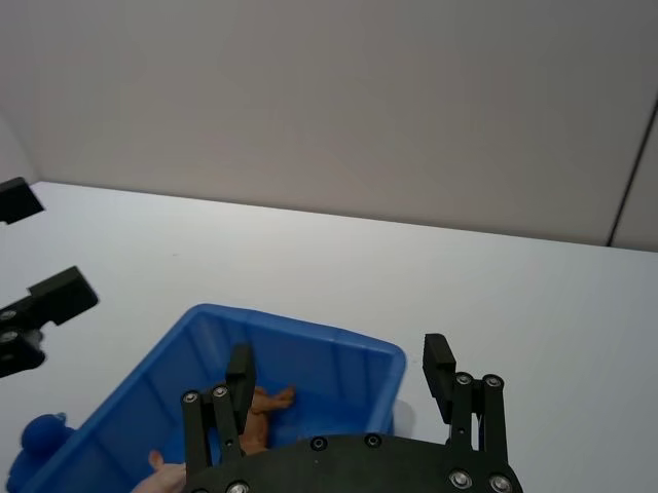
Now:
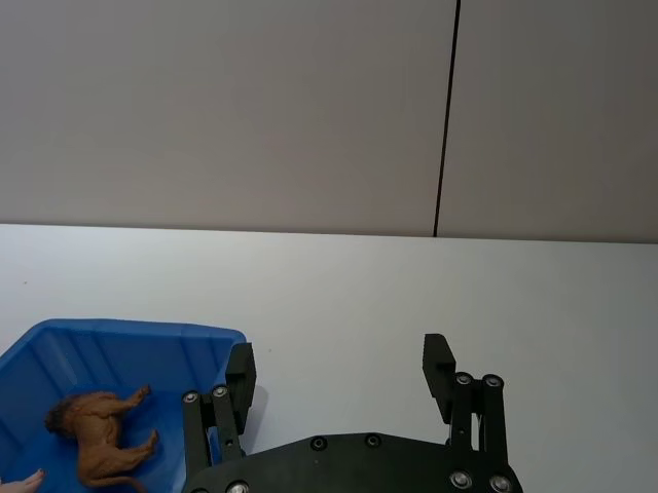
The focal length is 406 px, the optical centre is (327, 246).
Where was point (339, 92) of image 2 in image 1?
[516, 72]
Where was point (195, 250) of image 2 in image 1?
[330, 238]
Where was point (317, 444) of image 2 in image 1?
on the gripper
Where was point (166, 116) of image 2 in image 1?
[314, 97]
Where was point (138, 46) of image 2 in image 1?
[294, 23]
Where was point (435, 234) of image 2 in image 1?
[609, 244]
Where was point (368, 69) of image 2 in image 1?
[559, 43]
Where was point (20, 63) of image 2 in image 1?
[183, 44]
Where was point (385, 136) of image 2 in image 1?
[565, 125]
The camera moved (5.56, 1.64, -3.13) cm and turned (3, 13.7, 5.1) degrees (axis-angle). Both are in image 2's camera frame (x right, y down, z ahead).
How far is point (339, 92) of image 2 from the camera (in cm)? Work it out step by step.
In image 1: (516, 72)
Lens distortion: small
Corrected for the turn = (516, 72) rotated by (-3, -13.7, -5.1) degrees = (392, 97)
Disparity in x = 392 - 339 = 53 px
Pixels from centre = 392 - 327 = 65 px
Depth = (focal length * move right - pixels from centre * move ahead) / disparity = (406 * 5.56 - 65 * (-3.13)) / 53 = (2257.36 - (-203.45)) / 53 = 2460.81 / 53 = 46.4 cm
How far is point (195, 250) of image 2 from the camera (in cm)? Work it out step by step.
In image 1: (330, 238)
Lens distortion: small
Corrected for the turn = (330, 238) rotated by (-3, -13.7, -5.1) degrees = (232, 264)
Disparity in x = 232 - 195 = 37 px
Pixels from centre = 232 - 327 = -95 px
Depth = (focal length * move right - pixels from centre * move ahead) / disparity = (406 * 5.56 - (-95) * (-3.13)) / 37 = (2257.36 - 297.35) / 37 = 1960.01 / 37 = 53.0 cm
